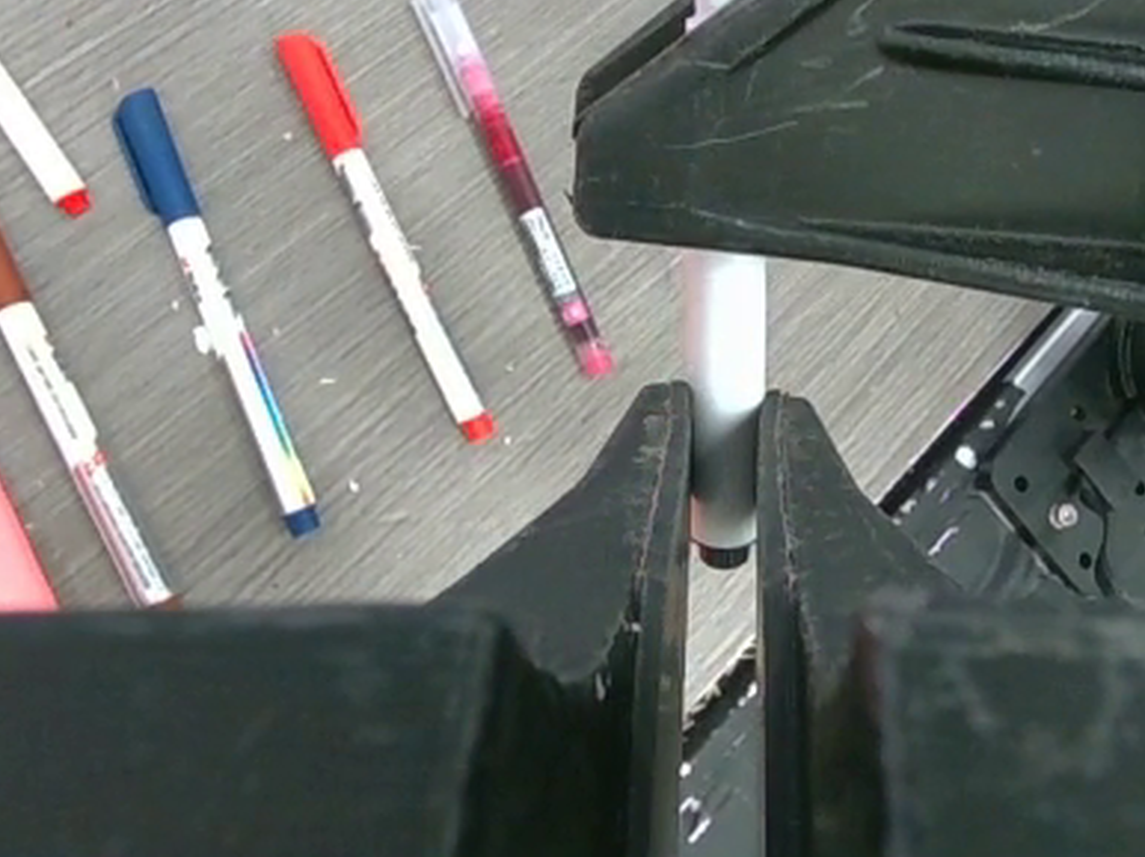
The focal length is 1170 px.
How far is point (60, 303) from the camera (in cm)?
33.5
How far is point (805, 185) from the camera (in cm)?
12.0
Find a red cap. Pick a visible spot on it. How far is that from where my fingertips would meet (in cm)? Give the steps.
Where the fingertips would meet: at (712, 416), depth ≈ 14.9 cm
Red cap: at (304, 54), depth ≈ 36.6 cm
Ahead = object depth - fingertip depth = 36.6 - 14.9 = 21.7 cm
Right of the fingertips ≈ -13.2 cm
Down from the fingertips ≈ -8.9 cm
Distance = √(ahead² + right² + down²) = √(21.7² + (-13.2)² + (-8.9)²) = 26.9 cm
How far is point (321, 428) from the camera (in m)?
0.356
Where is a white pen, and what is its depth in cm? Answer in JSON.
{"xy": [22, 123], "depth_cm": 33.4}
